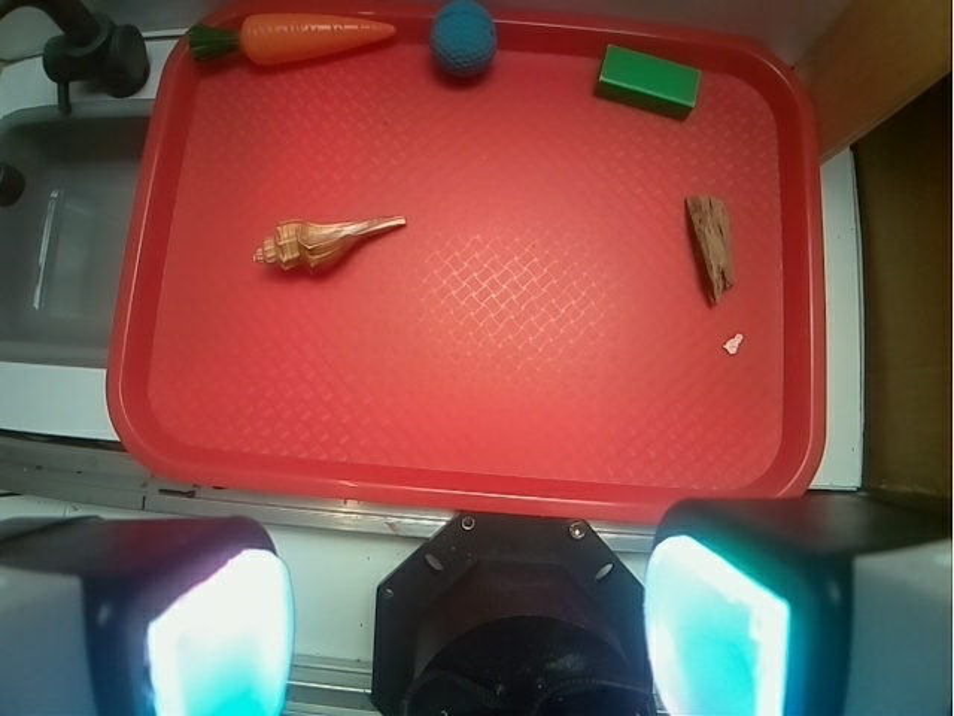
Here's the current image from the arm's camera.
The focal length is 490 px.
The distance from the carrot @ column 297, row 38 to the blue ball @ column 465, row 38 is 4.3 in.
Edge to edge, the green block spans 1.3 in.
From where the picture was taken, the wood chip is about 10.9 in away.
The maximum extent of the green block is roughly 2.4 in.
